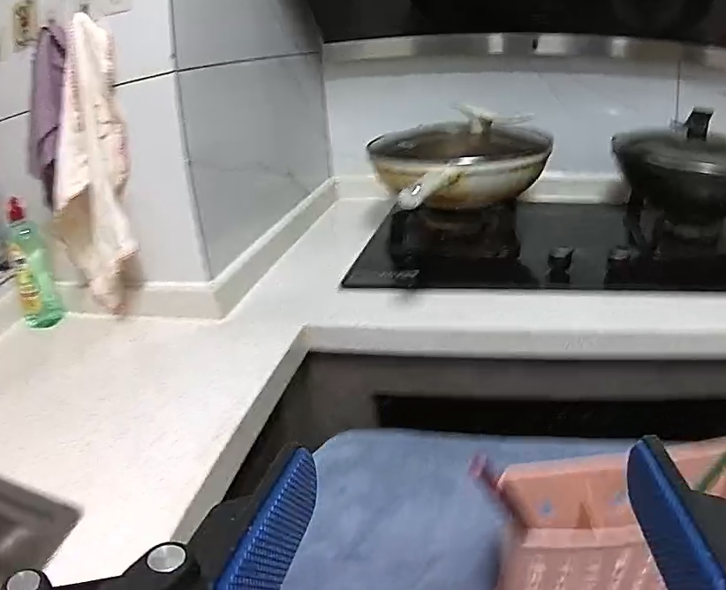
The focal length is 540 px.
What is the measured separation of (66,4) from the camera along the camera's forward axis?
2.108ft

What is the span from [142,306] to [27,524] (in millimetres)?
429

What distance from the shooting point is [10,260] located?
0.817 metres

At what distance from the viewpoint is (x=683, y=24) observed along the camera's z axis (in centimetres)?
83.8

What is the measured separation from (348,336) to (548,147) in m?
0.462

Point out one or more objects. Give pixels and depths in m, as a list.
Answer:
- green soap bottle (36,268): 0.818 m
- white L-shaped counter (132,400): 0.628 m
- pink slotted utensil holder (578,563): 0.302 m

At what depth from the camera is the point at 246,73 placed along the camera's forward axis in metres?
0.839

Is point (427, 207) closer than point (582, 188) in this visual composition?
Yes

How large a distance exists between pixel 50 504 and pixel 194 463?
0.565 ft

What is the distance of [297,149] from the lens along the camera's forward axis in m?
1.079

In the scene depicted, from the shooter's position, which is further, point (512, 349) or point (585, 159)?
point (585, 159)

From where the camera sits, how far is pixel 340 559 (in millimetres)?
460

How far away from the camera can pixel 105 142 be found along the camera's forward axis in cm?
70.1

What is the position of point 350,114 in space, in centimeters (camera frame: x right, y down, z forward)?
(-3.9, -41.5, 121.1)

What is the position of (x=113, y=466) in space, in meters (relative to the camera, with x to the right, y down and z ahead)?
(-0.274, 0.178, 0.519)

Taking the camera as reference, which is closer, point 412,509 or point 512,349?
point 412,509

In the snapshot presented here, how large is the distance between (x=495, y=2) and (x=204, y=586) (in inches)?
42.40

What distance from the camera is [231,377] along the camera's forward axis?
653 mm
